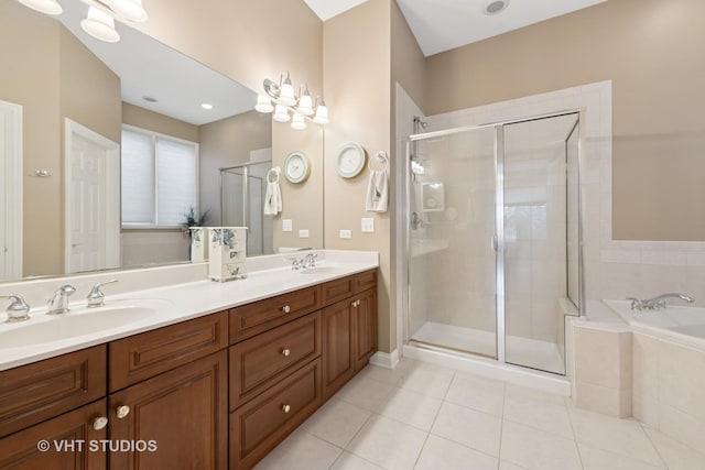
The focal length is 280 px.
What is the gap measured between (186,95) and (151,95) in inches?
7.9

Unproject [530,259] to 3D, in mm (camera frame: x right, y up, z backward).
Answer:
(1623, -221, -2527)

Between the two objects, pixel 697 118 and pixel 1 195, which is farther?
pixel 697 118

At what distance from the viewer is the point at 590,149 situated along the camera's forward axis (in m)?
2.36

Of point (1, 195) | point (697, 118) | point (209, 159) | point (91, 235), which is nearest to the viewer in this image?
point (1, 195)

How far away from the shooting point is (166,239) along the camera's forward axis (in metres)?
1.50

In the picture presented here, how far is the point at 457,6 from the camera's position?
7.91 feet

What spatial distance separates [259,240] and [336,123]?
1.28 metres

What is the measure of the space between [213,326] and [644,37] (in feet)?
12.1

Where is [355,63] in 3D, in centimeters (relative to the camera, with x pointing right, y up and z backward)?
(2, 151, -244)

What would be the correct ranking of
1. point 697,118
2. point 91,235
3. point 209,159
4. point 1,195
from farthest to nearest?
1. point 697,118
2. point 209,159
3. point 91,235
4. point 1,195

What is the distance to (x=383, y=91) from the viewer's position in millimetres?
2285

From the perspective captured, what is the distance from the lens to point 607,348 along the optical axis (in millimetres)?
1690

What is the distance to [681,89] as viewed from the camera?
2133 millimetres

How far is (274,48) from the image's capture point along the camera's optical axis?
217 centimetres

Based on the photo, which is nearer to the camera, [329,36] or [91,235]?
[91,235]

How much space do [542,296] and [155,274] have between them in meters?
2.96

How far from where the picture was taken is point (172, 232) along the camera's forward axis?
1527 millimetres

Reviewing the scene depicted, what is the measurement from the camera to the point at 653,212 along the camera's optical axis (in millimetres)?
2201

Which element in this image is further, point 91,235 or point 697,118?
point 697,118

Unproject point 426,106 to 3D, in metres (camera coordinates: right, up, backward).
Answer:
(0.85, 1.47, -3.15)

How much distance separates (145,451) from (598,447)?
2.04 m

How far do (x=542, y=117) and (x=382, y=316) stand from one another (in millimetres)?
1951
